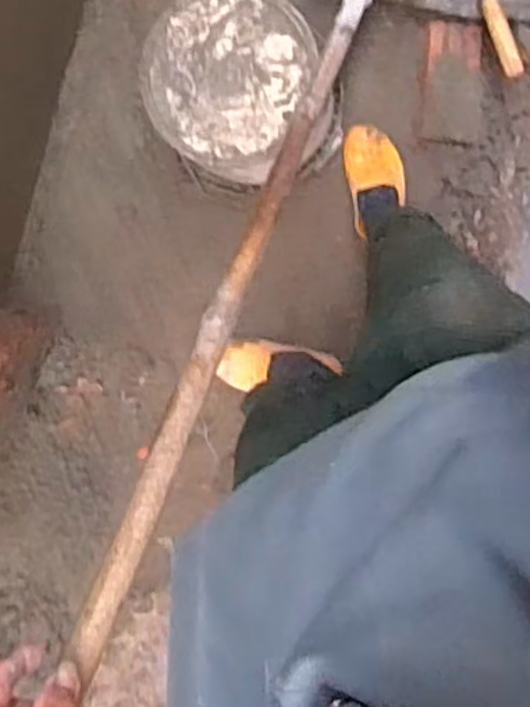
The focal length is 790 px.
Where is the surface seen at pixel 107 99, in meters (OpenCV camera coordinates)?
(-0.289, -0.467, 1.406)

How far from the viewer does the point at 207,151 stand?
110.4cm

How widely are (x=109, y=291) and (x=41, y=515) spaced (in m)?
0.482

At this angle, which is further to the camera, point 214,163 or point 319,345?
point 319,345

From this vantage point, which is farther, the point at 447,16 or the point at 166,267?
the point at 166,267

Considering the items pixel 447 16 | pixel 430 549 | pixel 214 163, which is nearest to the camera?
pixel 430 549

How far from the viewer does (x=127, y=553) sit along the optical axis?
60.7 cm

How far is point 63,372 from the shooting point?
1.501 metres

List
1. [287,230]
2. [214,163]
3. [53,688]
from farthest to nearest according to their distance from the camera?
[287,230]
[214,163]
[53,688]

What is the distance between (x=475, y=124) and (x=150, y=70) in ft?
2.027

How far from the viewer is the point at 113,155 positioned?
1440 millimetres

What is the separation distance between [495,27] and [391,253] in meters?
0.612

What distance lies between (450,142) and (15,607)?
125.9cm

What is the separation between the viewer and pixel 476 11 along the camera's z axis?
1299 millimetres

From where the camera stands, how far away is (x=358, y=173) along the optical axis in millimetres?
1372

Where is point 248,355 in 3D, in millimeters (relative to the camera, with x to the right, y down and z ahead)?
(-31, 2, 1470)

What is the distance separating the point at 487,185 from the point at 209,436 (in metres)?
0.692

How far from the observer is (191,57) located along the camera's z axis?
1.078m

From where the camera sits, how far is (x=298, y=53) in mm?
1062

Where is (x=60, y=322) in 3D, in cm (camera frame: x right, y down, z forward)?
(-39.1, -6.0, 149.6)

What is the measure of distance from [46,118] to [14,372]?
1.588 ft

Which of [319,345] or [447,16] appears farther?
[319,345]

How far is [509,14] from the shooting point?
1326 millimetres
